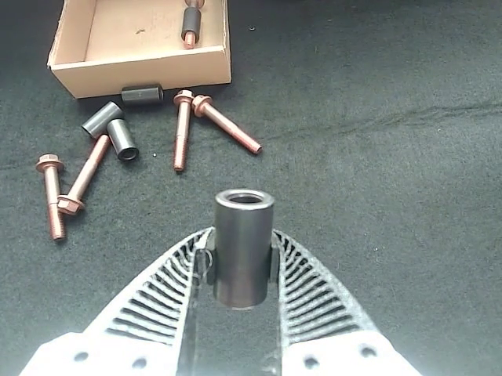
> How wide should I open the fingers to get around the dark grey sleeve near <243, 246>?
about 0.8 inches
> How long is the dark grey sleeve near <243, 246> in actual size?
about 1.6 inches
